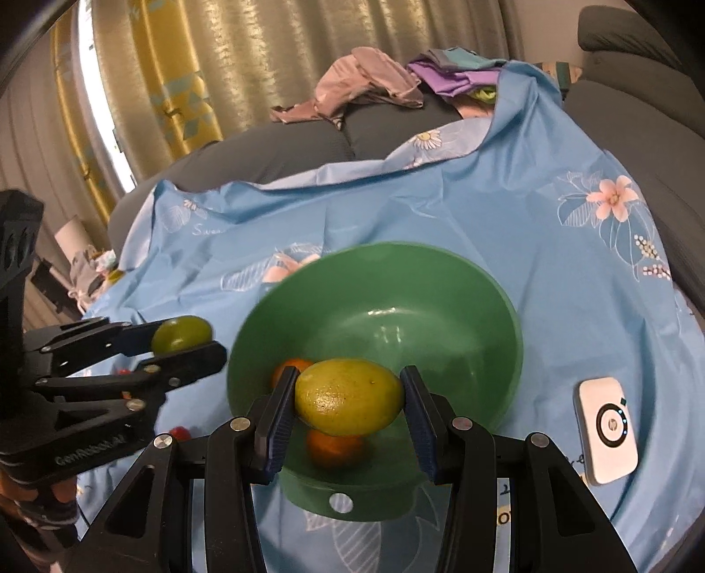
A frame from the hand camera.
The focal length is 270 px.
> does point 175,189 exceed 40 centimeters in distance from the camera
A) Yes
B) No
A) Yes
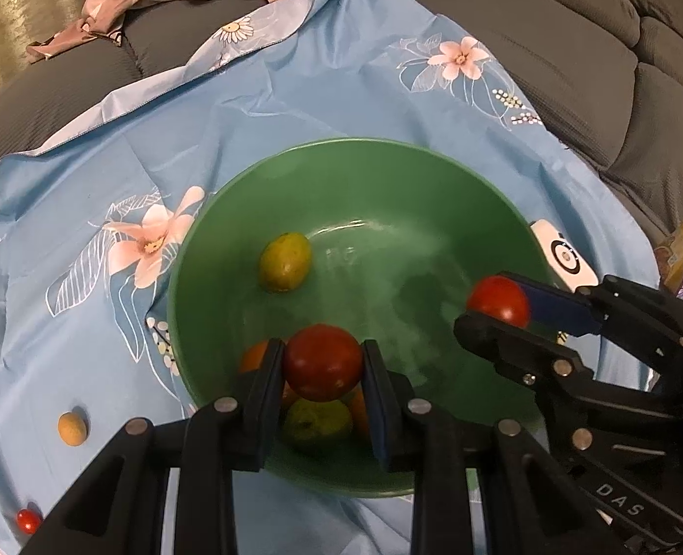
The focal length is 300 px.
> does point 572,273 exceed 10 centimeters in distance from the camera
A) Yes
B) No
A) Yes
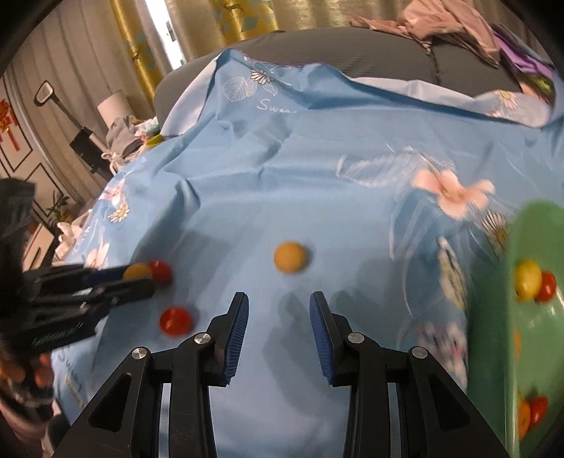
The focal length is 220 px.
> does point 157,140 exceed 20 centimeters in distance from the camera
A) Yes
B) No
A) Yes
